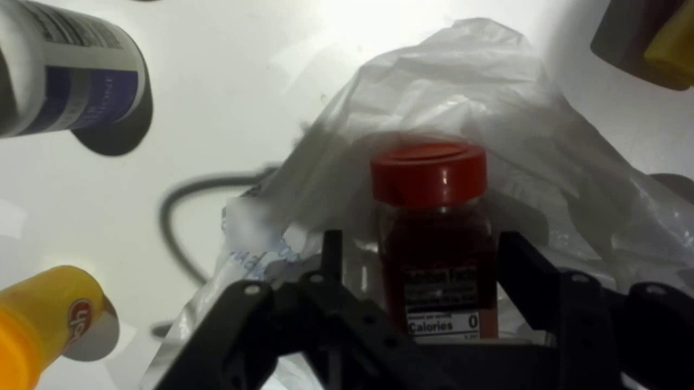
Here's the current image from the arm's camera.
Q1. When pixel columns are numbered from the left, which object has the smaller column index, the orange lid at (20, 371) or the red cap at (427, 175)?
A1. the orange lid

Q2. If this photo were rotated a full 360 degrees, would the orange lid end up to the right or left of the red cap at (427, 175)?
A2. left

